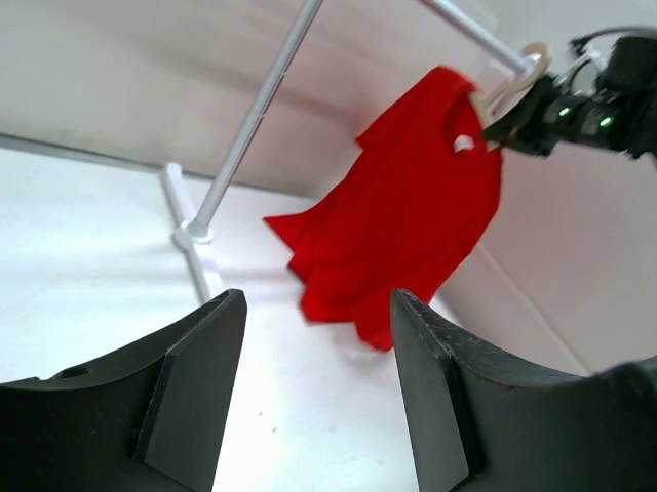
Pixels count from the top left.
Q: What is the distance between the camera and pixel (x=151, y=124)? Report lengths in inches. Just the number.
A: 28.6
Q: What's the z-distance of pixel (x=385, y=364) from the camera? Report lengths in inches. Just the number.
A: 27.8
Q: From where this photo was taken, how far away is pixel (x=275, y=259)? Report lengths in inches. Just the number.
A: 29.5
Q: Compute the depth of pixel (x=425, y=463) in camera coordinates. Report lengths in inches. Just the number.
A: 3.8
Q: How far from pixel (x=455, y=310) is pixel (x=385, y=364)? Report lengths in inches. Just the number.
A: 15.2
Q: Is pixel (x=455, y=310) or is pixel (x=29, y=29) the farther one from the camera?
A: pixel (x=455, y=310)
Q: Looking at this photo, what's the depth of pixel (x=574, y=114)? Report lengths in inches. Just the number.
A: 19.1
Q: Based on this photo, what's the distance between pixel (x=151, y=124) and pixel (x=29, y=29)? Report lengths in inches. Just the number.
A: 8.4
